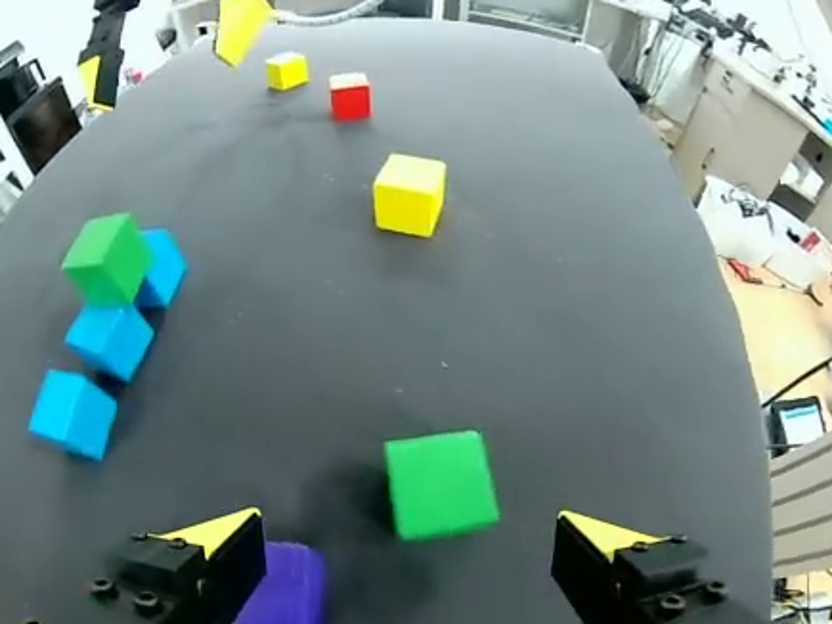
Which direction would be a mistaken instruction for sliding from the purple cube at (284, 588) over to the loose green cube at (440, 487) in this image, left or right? Left
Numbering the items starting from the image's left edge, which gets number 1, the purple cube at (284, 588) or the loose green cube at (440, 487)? The purple cube
